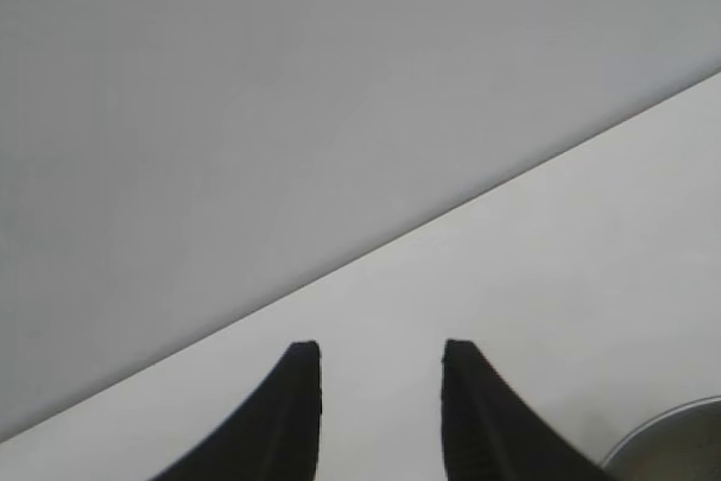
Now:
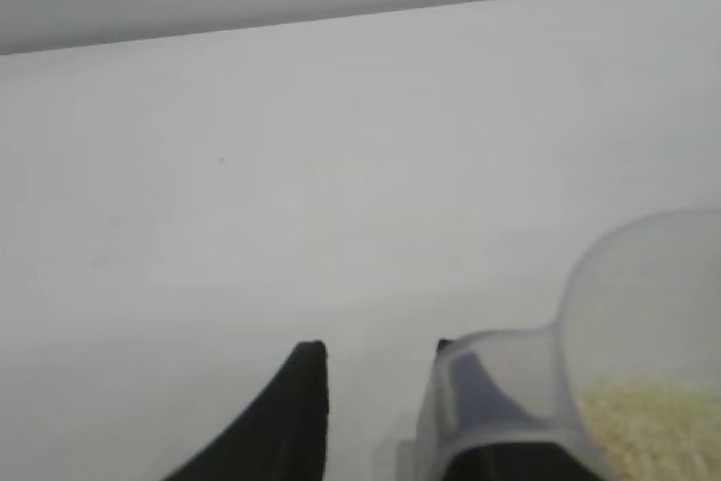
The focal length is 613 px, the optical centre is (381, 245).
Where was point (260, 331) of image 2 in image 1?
out of view
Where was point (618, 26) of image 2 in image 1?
[361, 309]
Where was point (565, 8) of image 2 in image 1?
[323, 298]
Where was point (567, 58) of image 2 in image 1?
[327, 359]
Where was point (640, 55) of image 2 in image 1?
[378, 340]
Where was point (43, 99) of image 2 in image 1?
out of view
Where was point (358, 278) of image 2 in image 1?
out of view
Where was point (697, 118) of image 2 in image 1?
[417, 403]
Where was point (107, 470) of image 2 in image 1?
out of view
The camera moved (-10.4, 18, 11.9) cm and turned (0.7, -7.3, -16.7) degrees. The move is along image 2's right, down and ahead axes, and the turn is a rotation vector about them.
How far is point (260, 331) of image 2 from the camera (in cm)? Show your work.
In image 1: out of view, so can't triangulate
Depth by eye ≈ 20.3 cm
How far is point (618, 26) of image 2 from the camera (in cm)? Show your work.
In image 1: (361, 309)
Lens distortion: small
With the camera's turn undone = (361, 309) rotated by (-0.7, 7.3, 16.7) degrees = (419, 319)
Shift in y = 319 - 26 = 293 px
Pixels from centre = 319 - 245 = 74 px
Depth = (focal length × move down - pixels from centre × move ahead) / shift = (613 × 18 - 74 × 11.9) / 293 = (11034 - 880.6) / 293 = 10153.4 / 293 = 34.7 cm
